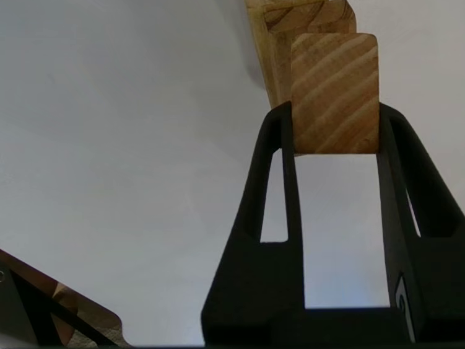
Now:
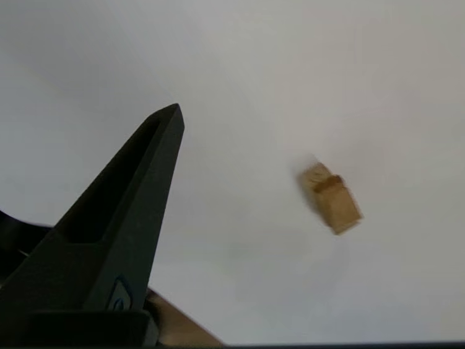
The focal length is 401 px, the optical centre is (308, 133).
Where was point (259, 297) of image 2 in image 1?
[109, 216]
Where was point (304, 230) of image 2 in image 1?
[227, 115]
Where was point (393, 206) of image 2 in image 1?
[430, 122]
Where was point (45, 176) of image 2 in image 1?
out of view
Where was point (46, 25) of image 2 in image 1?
out of view
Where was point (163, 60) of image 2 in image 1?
out of view
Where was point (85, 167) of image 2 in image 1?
out of view
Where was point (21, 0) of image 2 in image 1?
out of view
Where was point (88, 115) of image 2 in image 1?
out of view
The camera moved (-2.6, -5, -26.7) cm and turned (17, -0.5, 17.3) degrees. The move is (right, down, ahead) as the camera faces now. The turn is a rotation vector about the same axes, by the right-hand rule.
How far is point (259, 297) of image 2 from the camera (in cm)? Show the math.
Match in image 1: (109, 216)
Lens distortion: small
Corrected for the turn = (109, 216) rotated by (-17, 0.5, -17.3) degrees = (143, 416)
Parallax in y = 416 - 297 = 119 px
Pixels from centre = 416 - 133 = 283 px
Depth = (focal length * move down - pixels from centre * move ahead) / parallax = (401 * (-5) - 283 * (-26.7)) / 119 = (-2005 - (-7556.1)) / 119 = 5551.1 / 119 = 46.6 cm
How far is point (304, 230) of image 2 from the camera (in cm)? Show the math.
Match in image 1: (227, 115)
Lens distortion: small
Corrected for the turn = (227, 115) rotated by (-17, 0.5, -17.3) degrees = (244, 260)
Parallax in x = 244 - 304 = -60 px
Pixels from centre = 244 - 308 = -64 px
Depth = (focal length * move right - pixels from centre * move ahead) / parallax = (401 * (-2.6) - (-64) * (-26.7)) / (-60) = (-1042.6 - 1708.8) / (-60) = -2751.4 / (-60) = 45.9 cm
